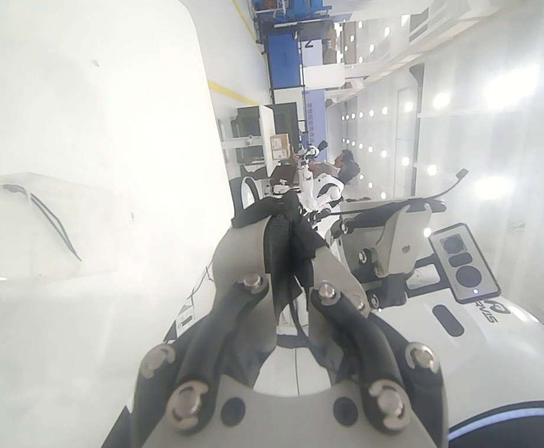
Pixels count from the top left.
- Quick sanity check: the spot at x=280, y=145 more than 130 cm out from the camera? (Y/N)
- Y.
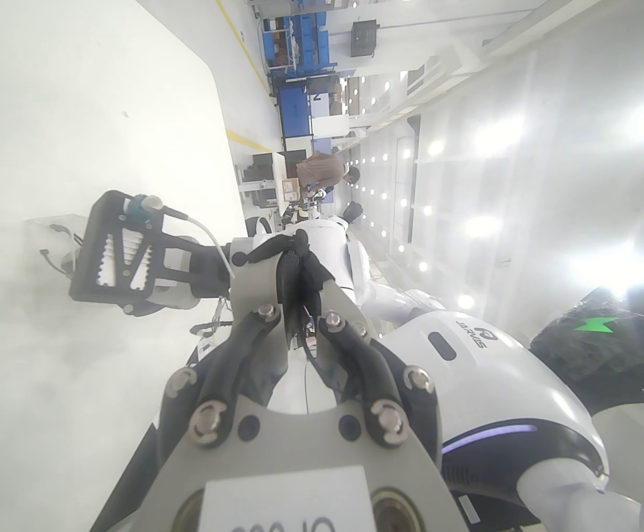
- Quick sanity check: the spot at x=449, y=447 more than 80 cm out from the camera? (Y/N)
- N.
